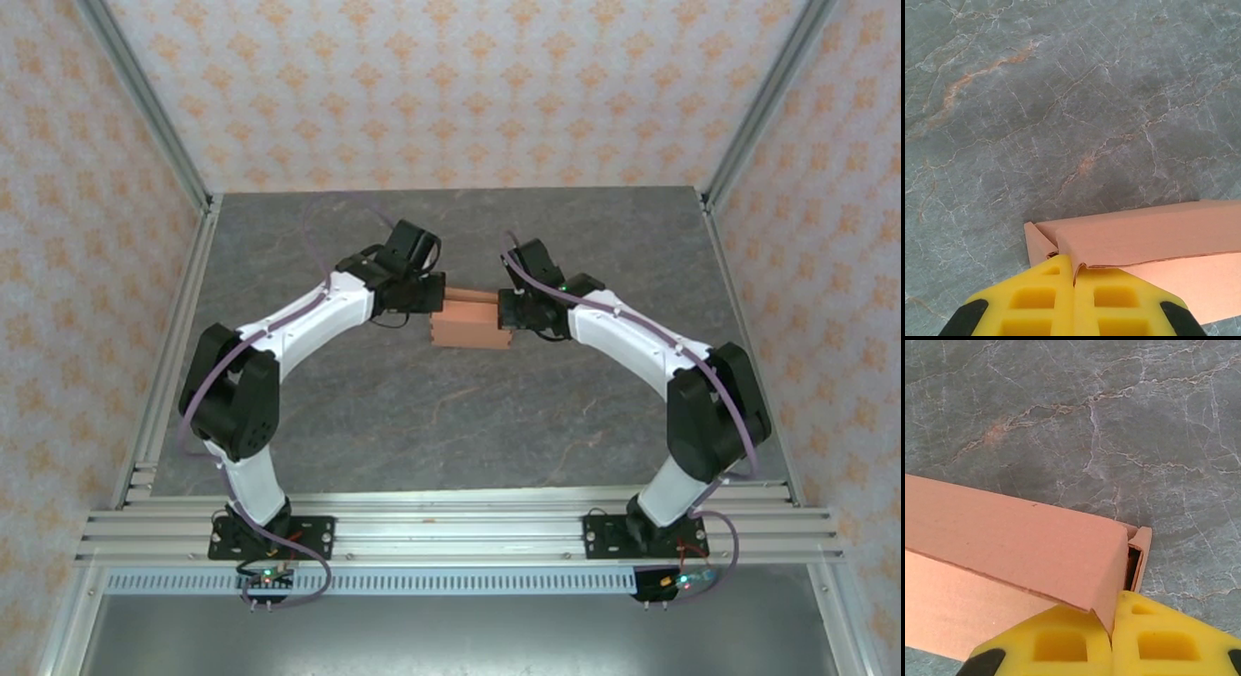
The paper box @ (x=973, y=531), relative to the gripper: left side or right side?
Compared with the jaws, the paper box @ (x=973, y=531) is off to the left.

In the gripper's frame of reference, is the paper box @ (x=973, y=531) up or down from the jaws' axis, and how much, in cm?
The TCP, moving up or down in the tool frame to center on the paper box @ (x=973, y=531), needs to go 2.0cm up.

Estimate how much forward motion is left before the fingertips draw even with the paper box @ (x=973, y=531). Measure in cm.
The fingertips would draw level with the paper box @ (x=973, y=531) after a forward move of 0.6cm.

